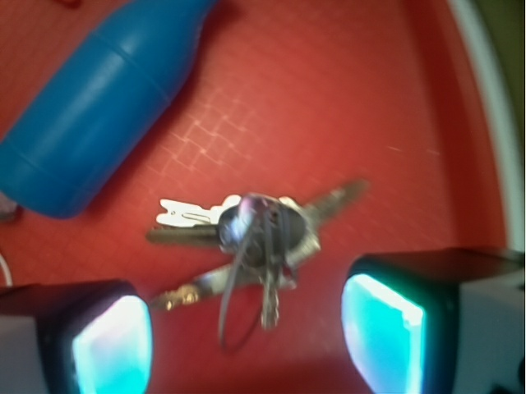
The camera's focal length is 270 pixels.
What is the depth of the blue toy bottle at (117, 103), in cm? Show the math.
Actual span ≈ 3.2 cm
Edge pixels: (66, 61), (149, 129)
Span in pixels = √((149 − 66)² + (129 − 61)²) = 107 px
Distance from the camera = focal length × actual span / span in pixels = 270 × 3.2 / 107 = 8.1 cm
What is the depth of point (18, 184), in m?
0.074
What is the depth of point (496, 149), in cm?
10.8
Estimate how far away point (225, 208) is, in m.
0.110
